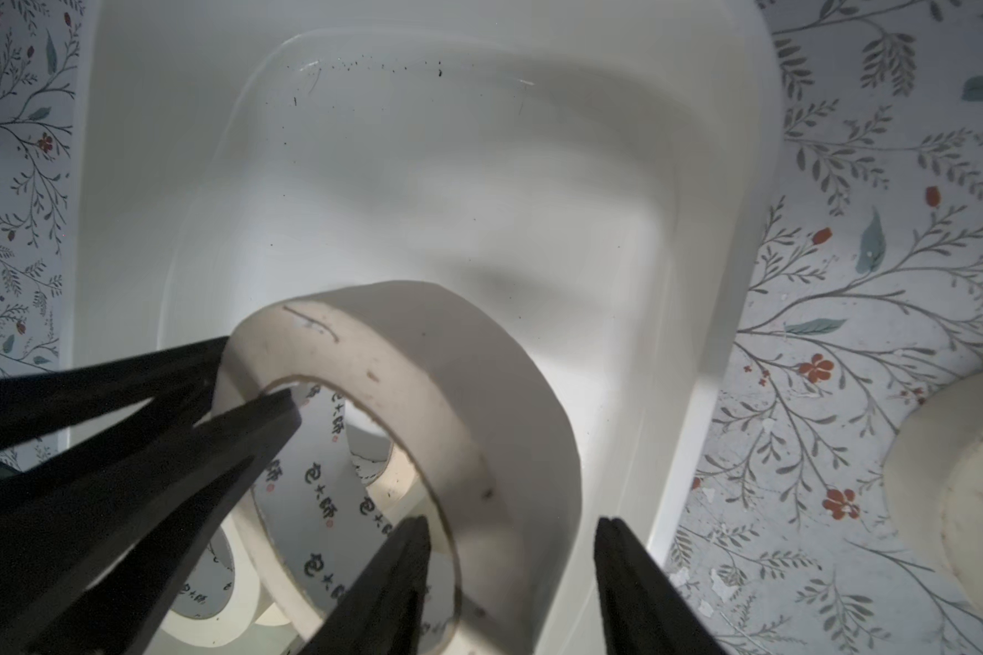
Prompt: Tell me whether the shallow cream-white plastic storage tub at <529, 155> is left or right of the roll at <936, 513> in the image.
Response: Left

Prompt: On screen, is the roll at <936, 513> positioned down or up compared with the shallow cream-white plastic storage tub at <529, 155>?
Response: Down

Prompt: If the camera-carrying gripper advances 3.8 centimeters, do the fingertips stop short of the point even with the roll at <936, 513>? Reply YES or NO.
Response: YES

